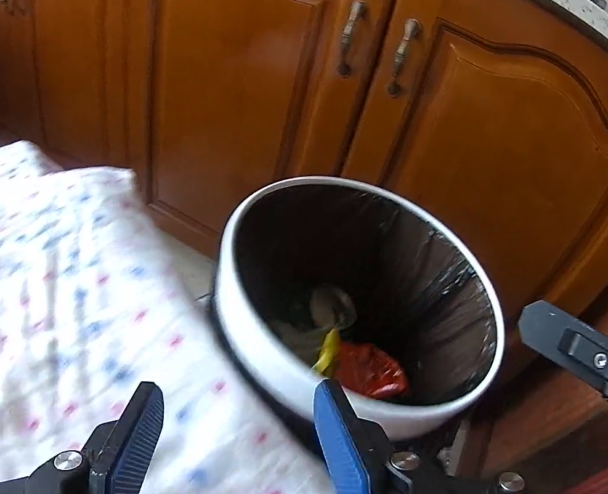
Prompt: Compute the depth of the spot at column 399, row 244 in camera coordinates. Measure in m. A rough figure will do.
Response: About 0.32 m.

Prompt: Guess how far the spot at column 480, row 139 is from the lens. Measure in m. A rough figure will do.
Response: About 0.44 m.

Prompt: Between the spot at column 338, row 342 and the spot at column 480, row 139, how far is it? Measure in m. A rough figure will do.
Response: About 0.37 m.

